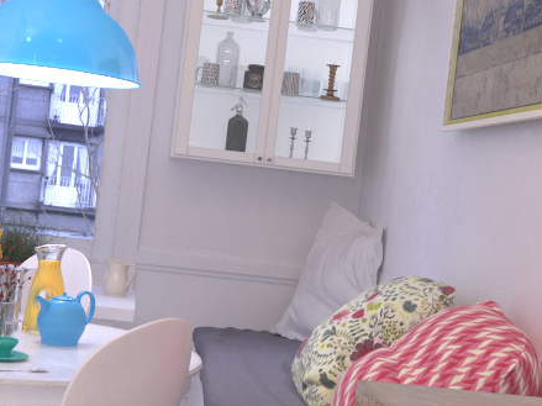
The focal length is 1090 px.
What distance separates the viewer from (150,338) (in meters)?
2.19

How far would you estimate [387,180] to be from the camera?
480cm

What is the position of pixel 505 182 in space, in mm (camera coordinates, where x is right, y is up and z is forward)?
(693, 62, 3259)

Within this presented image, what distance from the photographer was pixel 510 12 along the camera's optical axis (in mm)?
3185

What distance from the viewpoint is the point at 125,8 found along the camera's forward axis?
17.1ft

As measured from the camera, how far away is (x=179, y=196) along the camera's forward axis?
5.22 meters

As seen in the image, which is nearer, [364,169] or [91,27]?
[91,27]

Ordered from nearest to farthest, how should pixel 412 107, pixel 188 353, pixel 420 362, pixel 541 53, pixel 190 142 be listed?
pixel 188 353
pixel 420 362
pixel 541 53
pixel 412 107
pixel 190 142

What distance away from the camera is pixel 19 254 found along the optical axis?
14.5 ft

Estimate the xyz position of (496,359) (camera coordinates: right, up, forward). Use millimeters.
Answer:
(529, -368, 2583)

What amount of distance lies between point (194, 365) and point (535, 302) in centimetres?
93

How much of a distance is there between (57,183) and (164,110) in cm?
345

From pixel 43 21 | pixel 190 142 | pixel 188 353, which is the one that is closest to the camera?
pixel 188 353

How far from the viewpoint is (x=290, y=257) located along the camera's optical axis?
5.29m

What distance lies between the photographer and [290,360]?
4.23m

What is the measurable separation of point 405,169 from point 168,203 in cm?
127

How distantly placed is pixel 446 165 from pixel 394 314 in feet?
2.70

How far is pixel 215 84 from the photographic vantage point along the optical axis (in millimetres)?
4833

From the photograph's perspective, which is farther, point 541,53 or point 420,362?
point 541,53

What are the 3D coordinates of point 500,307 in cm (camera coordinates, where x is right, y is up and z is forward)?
(62, -28, 298)

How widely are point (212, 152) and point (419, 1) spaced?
1.10m

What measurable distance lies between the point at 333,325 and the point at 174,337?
123 centimetres

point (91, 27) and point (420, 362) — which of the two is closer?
point (420, 362)
